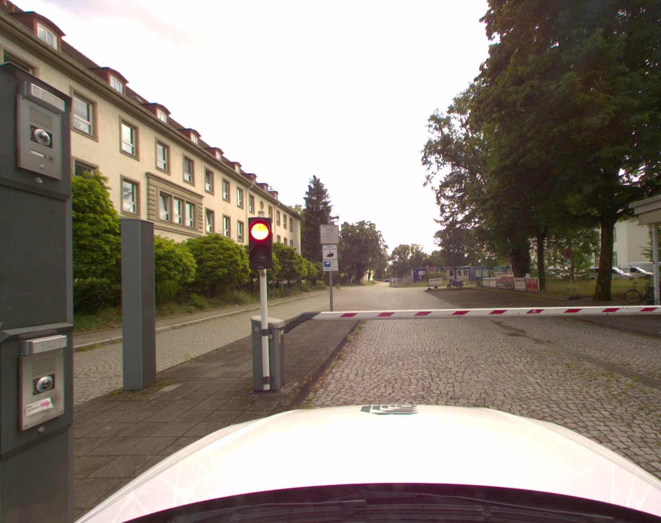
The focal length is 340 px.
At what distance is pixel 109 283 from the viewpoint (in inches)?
653

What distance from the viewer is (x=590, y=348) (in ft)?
21.6

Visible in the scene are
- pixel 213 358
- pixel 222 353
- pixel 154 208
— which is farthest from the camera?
pixel 154 208

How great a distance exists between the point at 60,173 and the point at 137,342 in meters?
10.6

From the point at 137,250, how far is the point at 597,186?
17.4m

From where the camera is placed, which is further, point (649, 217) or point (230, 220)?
point (230, 220)

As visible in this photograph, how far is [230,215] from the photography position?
35250mm

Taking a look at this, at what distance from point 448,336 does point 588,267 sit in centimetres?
3905

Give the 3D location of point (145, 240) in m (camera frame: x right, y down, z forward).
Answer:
(-7.83, -0.88, 16.50)

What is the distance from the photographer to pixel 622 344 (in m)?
6.64

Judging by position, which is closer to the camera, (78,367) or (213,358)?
(213,358)

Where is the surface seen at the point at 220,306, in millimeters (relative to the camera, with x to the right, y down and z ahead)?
(-6305, 2688, 21606)

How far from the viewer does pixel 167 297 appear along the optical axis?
18056 millimetres

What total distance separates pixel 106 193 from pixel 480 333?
1315cm

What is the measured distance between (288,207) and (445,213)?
73.0ft

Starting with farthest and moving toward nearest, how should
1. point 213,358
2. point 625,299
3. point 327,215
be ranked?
point 327,215
point 625,299
point 213,358

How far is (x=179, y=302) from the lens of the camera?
868 inches

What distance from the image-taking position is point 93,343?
11.0m

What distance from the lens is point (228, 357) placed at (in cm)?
655

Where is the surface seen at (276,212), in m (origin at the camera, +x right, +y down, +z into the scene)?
(-6.84, -6.61, 48.88)

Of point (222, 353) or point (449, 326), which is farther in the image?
point (449, 326)

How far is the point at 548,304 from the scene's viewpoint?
14.9 meters

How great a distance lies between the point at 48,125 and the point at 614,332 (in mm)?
11130
